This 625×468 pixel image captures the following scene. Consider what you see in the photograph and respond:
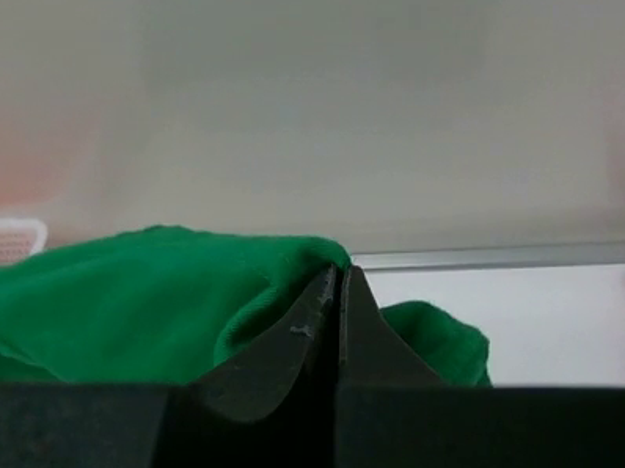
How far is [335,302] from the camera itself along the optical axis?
0.405 feet

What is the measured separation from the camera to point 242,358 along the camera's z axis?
9.3cm

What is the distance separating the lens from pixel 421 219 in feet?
2.346

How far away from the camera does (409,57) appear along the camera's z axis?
52.6 cm

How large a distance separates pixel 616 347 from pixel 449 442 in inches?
26.44

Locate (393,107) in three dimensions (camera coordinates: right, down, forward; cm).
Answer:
(7.7, -12.0, 57.7)

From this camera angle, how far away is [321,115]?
0.601m

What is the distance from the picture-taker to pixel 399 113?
584 mm

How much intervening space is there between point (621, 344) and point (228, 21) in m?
0.502

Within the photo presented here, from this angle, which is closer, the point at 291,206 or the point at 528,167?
the point at 528,167

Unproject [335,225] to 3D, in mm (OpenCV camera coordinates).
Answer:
(29, -11, 747)

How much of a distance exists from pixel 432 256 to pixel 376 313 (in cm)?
65.3

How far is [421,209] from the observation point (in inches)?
27.59

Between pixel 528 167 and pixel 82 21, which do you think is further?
pixel 528 167

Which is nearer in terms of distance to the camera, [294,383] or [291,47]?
[294,383]

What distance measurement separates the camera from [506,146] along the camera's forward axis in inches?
23.59

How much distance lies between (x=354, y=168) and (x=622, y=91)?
27.5 centimetres

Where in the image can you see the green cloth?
(87, 302)
